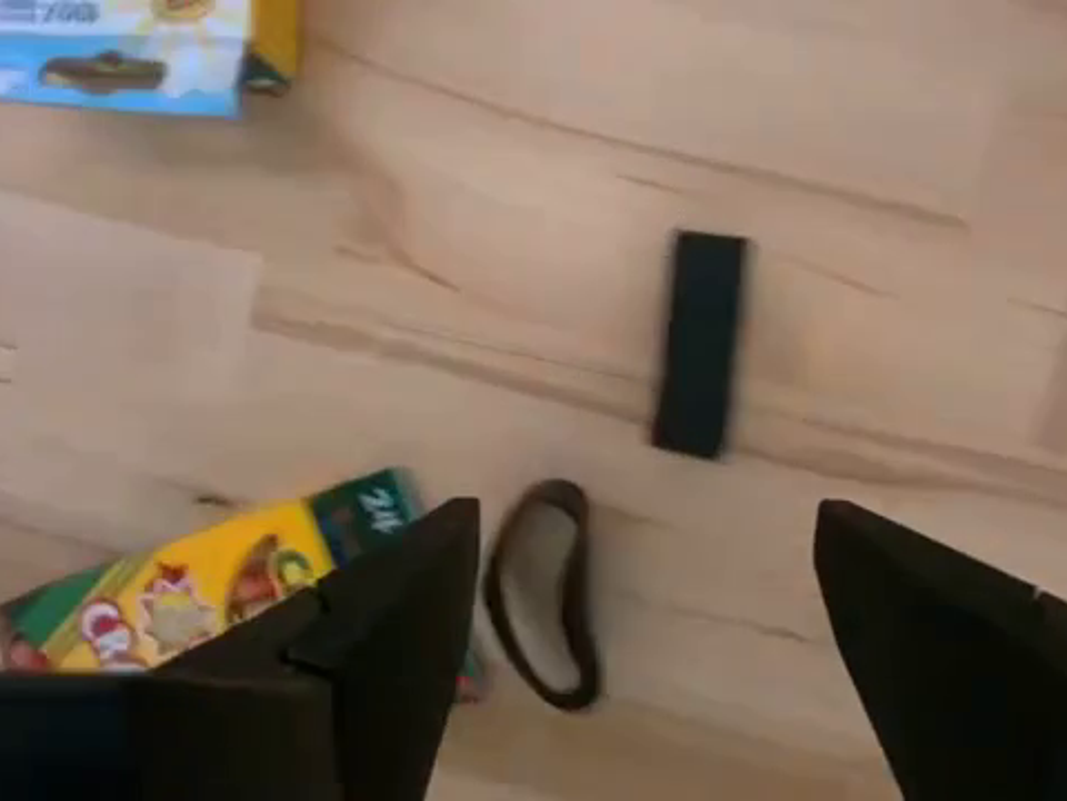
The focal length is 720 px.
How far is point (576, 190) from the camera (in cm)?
19.5
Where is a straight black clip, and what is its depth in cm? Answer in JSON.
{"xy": [703, 343], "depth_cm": 19.0}
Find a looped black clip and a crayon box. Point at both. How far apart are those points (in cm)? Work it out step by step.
Looped black clip: pixel (547, 588), depth ≈ 20.3 cm
Crayon box: pixel (205, 588), depth ≈ 18.5 cm
Offset across the image ≈ 8.8 cm
Depth offset = 20.3 − 18.5 = 1.8 cm
Straight-line distance = √(offset across the image² + depth offset²) = √(8.8² + 1.8²) = 9.0 cm
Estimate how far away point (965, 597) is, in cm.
7.2
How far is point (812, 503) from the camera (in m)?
0.194
